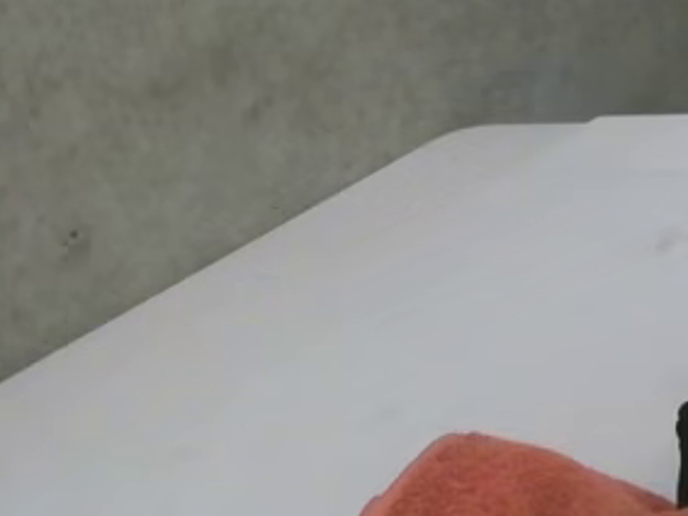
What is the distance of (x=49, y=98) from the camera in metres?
0.73

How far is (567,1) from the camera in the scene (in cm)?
112.5

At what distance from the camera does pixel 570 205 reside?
696 mm

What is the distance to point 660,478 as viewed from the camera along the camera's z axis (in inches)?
15.56

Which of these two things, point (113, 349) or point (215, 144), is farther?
point (215, 144)

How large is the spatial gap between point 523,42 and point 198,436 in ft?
2.30

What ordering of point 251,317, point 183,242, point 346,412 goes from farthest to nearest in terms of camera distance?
point 183,242, point 251,317, point 346,412

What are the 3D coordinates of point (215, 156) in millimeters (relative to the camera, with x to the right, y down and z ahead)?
(-113, -89, 834)

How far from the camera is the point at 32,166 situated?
731 millimetres

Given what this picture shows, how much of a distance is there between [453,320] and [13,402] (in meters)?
0.32

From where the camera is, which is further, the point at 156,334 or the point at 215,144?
the point at 215,144

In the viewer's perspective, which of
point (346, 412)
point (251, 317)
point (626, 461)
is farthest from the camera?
point (251, 317)

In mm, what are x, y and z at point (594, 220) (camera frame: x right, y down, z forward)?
(172, -27, 657)

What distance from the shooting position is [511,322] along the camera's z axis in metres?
0.55

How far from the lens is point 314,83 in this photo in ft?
2.95

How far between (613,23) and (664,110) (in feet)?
0.52

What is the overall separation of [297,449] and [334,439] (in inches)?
0.76

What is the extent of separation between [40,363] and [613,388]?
17.74 inches

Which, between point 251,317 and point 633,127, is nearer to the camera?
point 251,317

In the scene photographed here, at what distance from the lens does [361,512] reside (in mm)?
434

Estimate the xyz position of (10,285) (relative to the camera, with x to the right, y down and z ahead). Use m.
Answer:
(-0.254, 0.020, 0.729)

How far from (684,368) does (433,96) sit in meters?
0.58

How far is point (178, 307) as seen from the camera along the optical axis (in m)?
0.76
